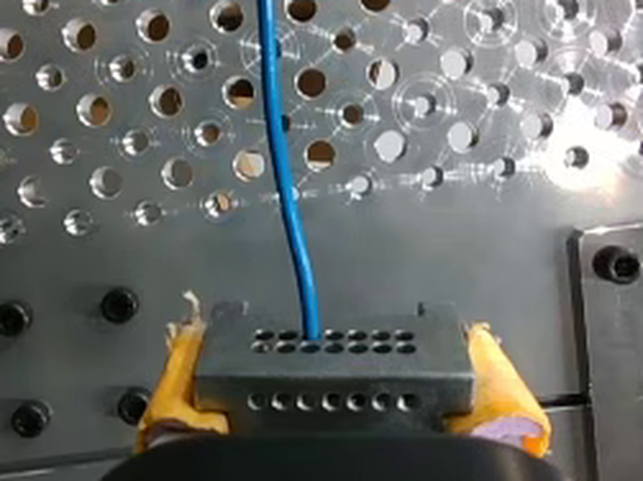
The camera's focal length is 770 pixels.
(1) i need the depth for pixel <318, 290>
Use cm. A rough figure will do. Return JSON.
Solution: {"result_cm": 22}
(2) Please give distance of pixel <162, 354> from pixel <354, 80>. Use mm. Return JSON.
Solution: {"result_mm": 95}
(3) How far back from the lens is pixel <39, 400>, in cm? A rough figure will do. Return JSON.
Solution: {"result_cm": 22}
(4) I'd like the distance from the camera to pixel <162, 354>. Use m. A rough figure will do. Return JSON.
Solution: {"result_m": 0.22}
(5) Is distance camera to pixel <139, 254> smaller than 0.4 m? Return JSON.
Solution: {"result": true}
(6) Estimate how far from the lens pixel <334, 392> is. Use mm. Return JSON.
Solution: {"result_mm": 110}
